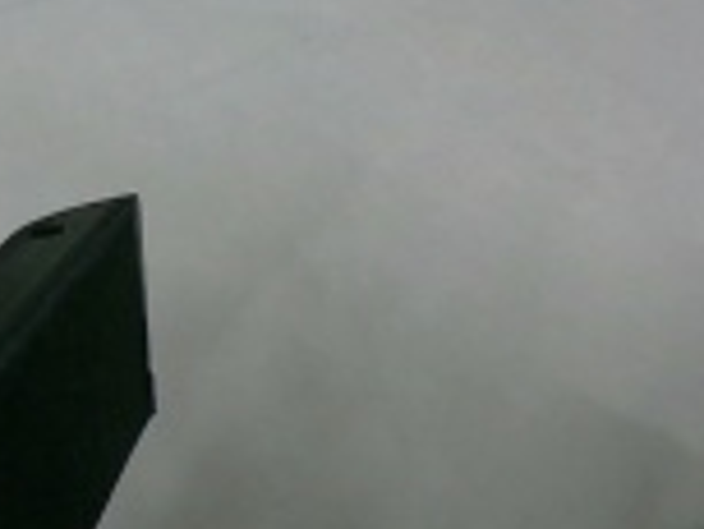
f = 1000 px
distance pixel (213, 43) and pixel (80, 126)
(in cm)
2.4
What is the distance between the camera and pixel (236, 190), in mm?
138
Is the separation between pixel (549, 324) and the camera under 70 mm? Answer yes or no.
No.
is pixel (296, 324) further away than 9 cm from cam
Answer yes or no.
Yes.
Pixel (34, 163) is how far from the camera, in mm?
142
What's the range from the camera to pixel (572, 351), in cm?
12.3
